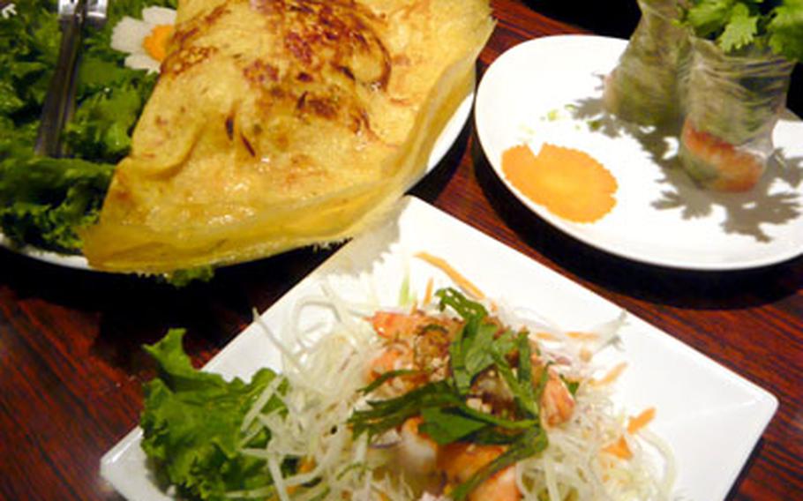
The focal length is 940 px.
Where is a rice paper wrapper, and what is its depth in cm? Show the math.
Location: (731, 114)
Endpoints: (719, 190), (744, 50)
Size in the image = √((744 - 719)² + (190 - 50)²) = 142 px
Actual size ≈ 5.5 cm
Distance from the camera = focal length · actual size / size in the image = 940 · 5.5 / 142 = 36.4 cm
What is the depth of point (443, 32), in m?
0.40
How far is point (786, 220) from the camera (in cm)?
37.0
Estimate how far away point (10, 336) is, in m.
0.32
